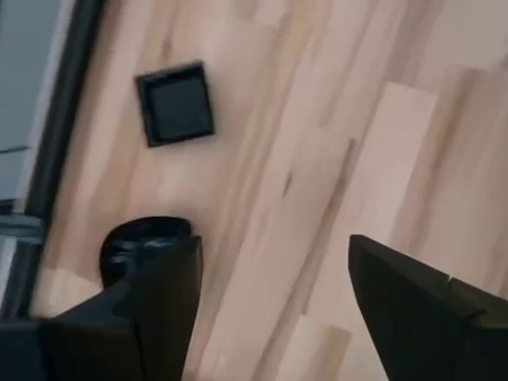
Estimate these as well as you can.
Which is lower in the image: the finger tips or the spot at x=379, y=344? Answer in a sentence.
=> The spot at x=379, y=344 is lower in the image.
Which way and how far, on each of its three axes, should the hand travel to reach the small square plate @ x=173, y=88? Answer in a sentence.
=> To touch the small square plate @ x=173, y=88, the robot must shift its gripper 0.074 m left, 0.040 m up and 0.208 m forward.
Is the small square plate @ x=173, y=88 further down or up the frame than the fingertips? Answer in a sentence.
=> In the frame, the small square plate @ x=173, y=88 appears further up.
